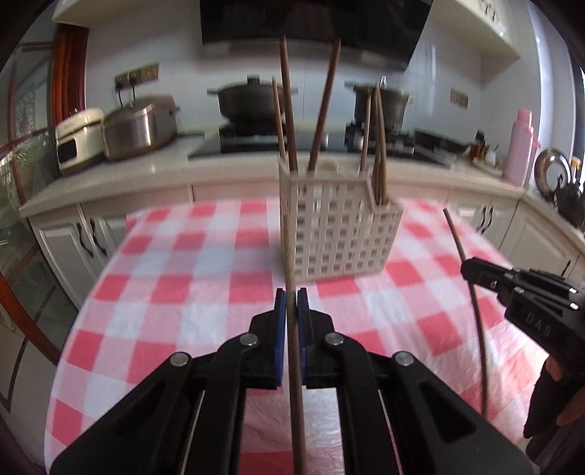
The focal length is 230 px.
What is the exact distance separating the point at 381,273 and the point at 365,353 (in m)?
0.265

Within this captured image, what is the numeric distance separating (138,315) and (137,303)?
24 millimetres

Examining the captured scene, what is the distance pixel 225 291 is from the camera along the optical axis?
0.279 m

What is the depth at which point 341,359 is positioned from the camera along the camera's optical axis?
7.0 centimetres

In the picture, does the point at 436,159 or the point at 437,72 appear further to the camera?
the point at 437,72

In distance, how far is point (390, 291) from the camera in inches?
11.18

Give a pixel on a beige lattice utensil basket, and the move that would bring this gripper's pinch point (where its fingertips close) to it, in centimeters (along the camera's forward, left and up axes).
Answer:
(340, 234), offset (12.8, -5.7, 4.2)

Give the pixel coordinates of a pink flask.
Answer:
(521,146)

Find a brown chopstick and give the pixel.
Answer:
(297, 420)

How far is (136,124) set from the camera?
52.1cm

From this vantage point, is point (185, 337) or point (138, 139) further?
point (138, 139)

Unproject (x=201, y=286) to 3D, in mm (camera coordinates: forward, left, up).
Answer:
(283, 122, -62)

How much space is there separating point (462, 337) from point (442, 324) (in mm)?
36

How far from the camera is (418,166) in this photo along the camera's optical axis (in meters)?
0.530

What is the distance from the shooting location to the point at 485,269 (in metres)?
0.129

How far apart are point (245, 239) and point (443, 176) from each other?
0.566 meters

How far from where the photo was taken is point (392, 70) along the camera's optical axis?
0.759 metres

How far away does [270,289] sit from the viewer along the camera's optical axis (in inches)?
11.28

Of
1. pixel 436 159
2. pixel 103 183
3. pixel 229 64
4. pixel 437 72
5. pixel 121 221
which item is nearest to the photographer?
pixel 103 183

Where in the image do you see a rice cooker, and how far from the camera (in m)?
[139, 124], 0.528 m

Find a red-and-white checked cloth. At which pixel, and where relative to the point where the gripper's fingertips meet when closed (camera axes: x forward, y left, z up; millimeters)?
[176,292], offset (139, 155, -36)

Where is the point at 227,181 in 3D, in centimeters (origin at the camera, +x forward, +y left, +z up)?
(47.4, 14.2, 13.0)
